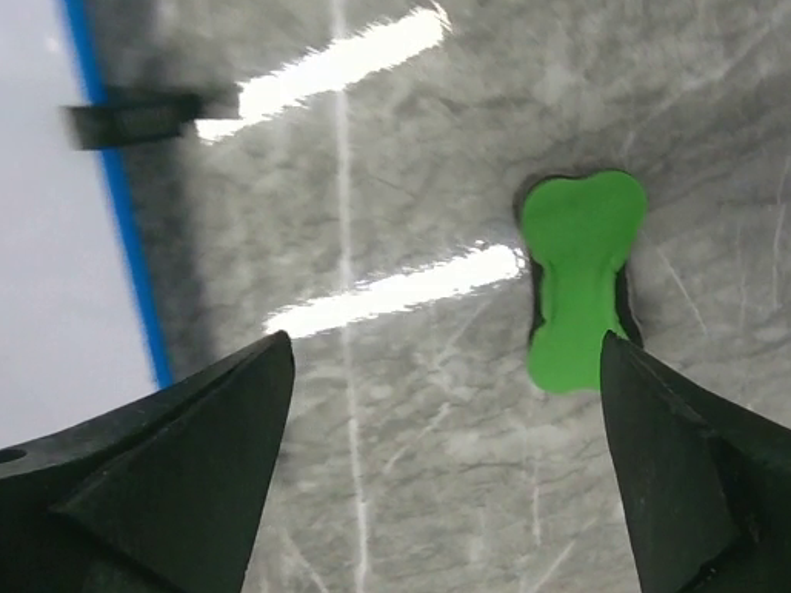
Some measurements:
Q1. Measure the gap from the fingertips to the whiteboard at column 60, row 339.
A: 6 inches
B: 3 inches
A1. A

